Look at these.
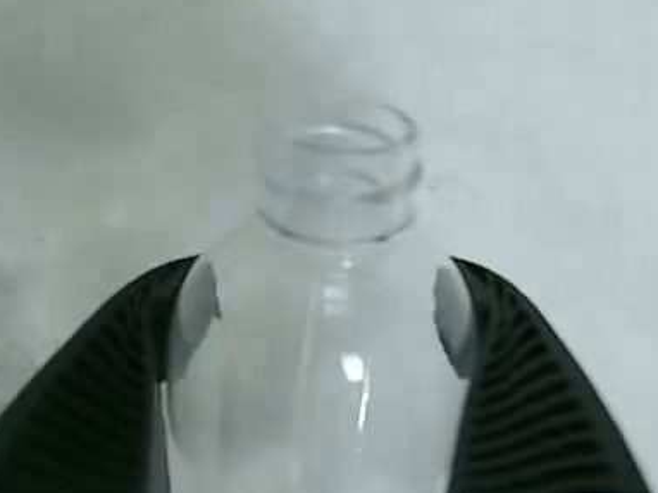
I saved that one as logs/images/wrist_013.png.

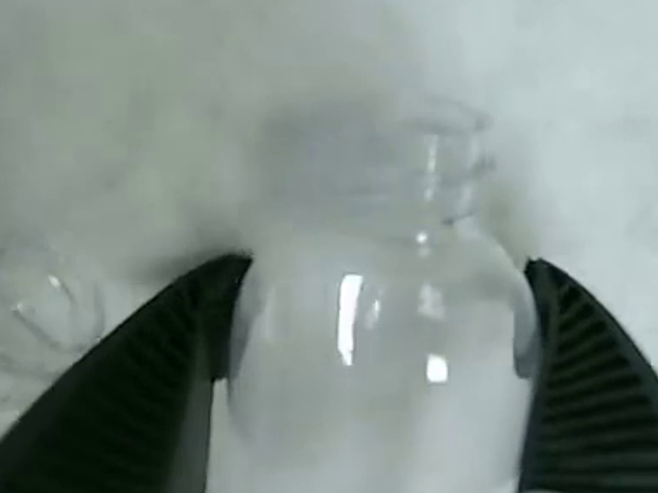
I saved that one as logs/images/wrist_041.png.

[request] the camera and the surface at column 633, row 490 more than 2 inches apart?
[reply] Yes
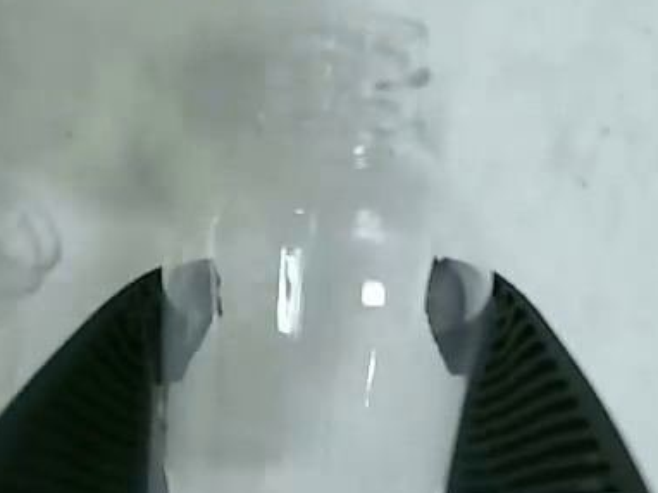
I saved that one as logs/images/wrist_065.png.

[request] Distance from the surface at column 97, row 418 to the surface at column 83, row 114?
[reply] 2.2 inches
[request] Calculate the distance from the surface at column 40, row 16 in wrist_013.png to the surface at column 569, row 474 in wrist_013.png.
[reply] 4.6 inches
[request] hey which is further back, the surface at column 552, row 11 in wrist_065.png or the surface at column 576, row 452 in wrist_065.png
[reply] The surface at column 552, row 11 in wrist_065.png
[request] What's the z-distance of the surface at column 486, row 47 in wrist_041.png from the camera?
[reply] 4.7 inches
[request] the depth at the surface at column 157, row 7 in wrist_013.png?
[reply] 5.4 inches
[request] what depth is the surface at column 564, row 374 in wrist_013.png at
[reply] 4.2 inches
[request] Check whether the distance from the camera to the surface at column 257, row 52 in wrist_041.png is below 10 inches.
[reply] Yes
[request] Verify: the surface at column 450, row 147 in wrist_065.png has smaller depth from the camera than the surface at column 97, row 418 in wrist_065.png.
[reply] No
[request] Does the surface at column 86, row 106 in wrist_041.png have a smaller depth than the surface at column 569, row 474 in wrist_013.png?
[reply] No
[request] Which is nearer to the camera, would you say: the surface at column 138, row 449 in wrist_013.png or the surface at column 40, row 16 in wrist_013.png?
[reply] The surface at column 138, row 449 in wrist_013.png
